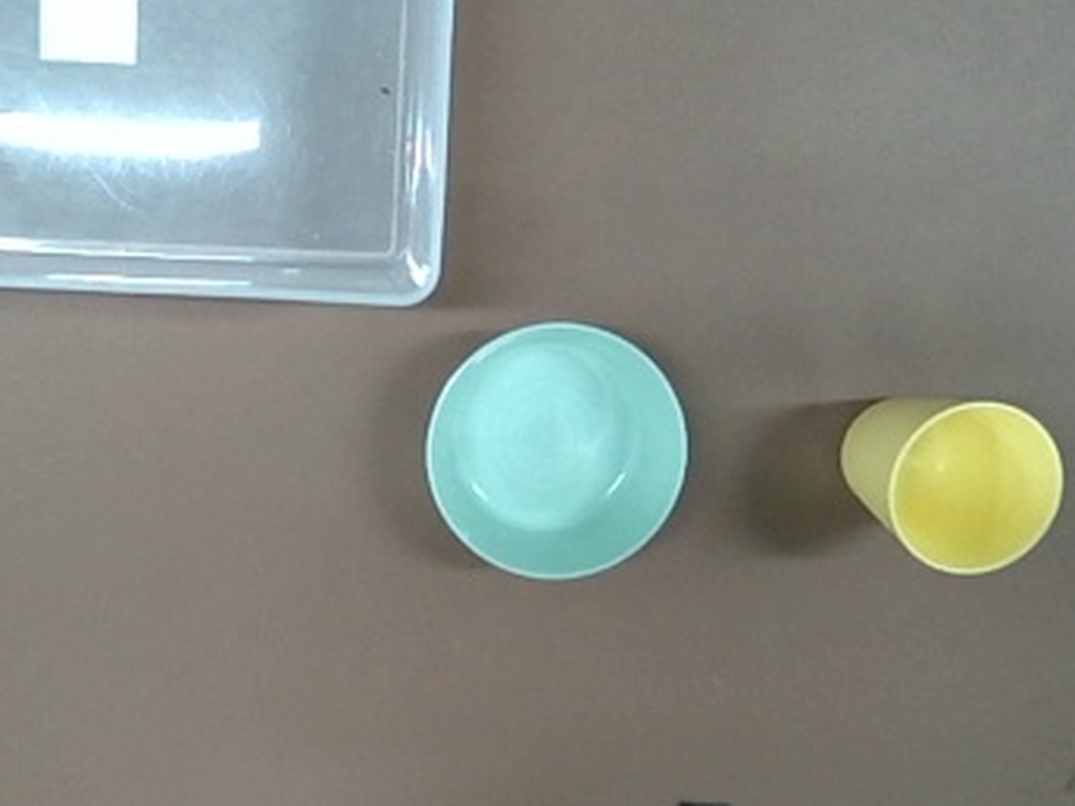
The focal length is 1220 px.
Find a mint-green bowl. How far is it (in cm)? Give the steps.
Pixel: (554, 438)
Endpoints: (464, 542), (648, 359)
Apparent size = sqrt((648 - 464)^2 + (542 - 359)^2) = 260 px
Real size: about 12.4 cm
Distance = focal length * real size / apparent size = 1220 * 12.4 / 260 = 58.2 cm
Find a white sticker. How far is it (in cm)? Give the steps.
Pixel: (89, 23)
Endpoints: (42, 23), (135, 23)
Apparent size = 135 - 42 = 93 px
Real size: about 4.4 cm
Distance = focal length * real size / apparent size = 1220 * 4.4 / 93 = 57.7 cm
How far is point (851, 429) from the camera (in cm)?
59.9
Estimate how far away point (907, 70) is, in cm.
57.7
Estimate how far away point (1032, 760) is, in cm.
63.9
